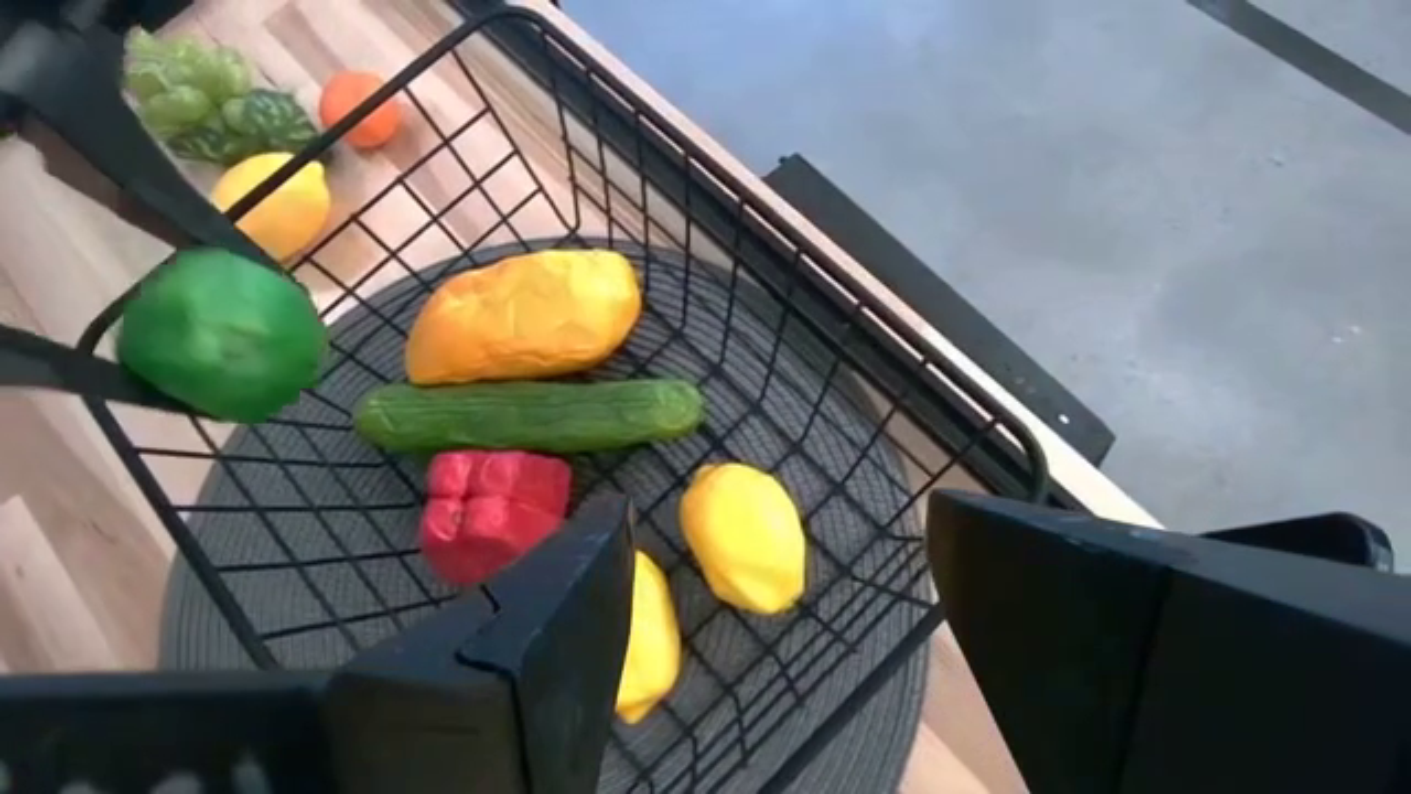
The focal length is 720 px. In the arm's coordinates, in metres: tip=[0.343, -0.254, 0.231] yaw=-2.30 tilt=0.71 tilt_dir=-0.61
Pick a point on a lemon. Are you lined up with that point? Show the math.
Lemon: at (741, 528)
Spot straight below the gripper: (796, 610)
Error right in the image ≈ -0.022 m
Error up in the image ≈ 0.030 m
Image right, in the arm's axes = (cos(yaw), sin(yaw)) = (cos(-2.30), sin(-2.30)) = (-0.666, -0.746)
Image up, in the arm's axes = (-sin(yaw), cos(yaw)) = (0.746, -0.666)
Move = error right · image right + error up · image up = -0.022 · (-0.666, -0.746) + 0.030 · (0.746, -0.666) = (0.037, -0.004) m
Target = tip + move = (0.343, -0.254) + (0.037, -0.004) = (0.380, -0.258) m
Distance to move = √(0.037² + (-0.004)²) = 0.037 m
Lined up (within 0.02 m)? 0.037 ≥ 0.02, so no
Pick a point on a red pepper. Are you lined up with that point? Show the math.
Red pepper: at (497, 492)
Spot straight below the gripper: (796, 610)
Error right in the image ≈ -0.120 m
Error up in the image ≈ 0.043 m
Image right, in the arm's axes = (cos(yaw), sin(yaw)) = (cos(-2.30), sin(-2.30)) = (-0.666, -0.746)
Image up, in the arm's axes = (-sin(yaw), cos(yaw)) = (0.746, -0.666)
Move = error right · image right + error up · image up = -0.120 · (-0.666, -0.746) + 0.043 · (0.746, -0.666) = (0.112, 0.061) m
Target = tip + move = (0.343, -0.254) + (0.112, 0.061) = (0.455, -0.193) m
Distance to move = √(0.112² + 0.061²) = 0.128 m
Lined up (within 0.02 m)? 0.128 ≥ 0.02, so no
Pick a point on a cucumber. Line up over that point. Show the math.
Cucumber: at (536, 417)
Spot straight below the gripper: (796, 610)
Error right in the image ≈ -0.116 m
Error up in the image ≈ 0.084 m
Image right, in the arm's axes = (cos(yaw), sin(yaw)) = (cos(-2.30), sin(-2.30)) = (-0.666, -0.746)
Image up, in the arm's axes = (-sin(yaw), cos(yaw)) = (0.746, -0.666)
Move = error right · image right + error up · image up = -0.116 · (-0.666, -0.746) + 0.084 · (0.746, -0.666) = (0.140, 0.031) m
Target = tip + move = (0.343, -0.254) + (0.140, 0.031) = (0.483, -0.223) m
Distance to move = √(0.140² + 0.031²) = 0.143 m
Lined up before moving (within 0.02 m)? 0.143 ≥ 0.02, so no
